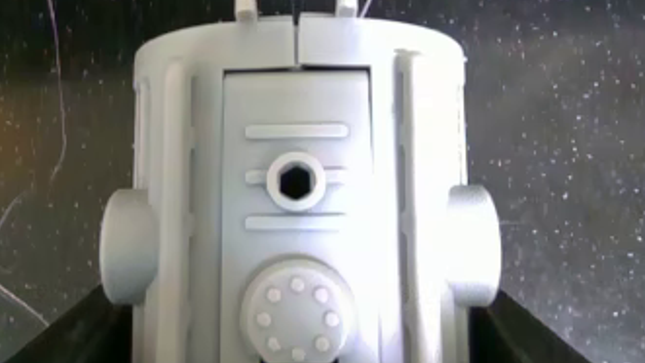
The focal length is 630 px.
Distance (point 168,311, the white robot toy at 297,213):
1.9 centimeters
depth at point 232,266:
7.6 centimeters
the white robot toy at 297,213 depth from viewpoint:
7.8 centimeters
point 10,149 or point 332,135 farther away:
Point 10,149
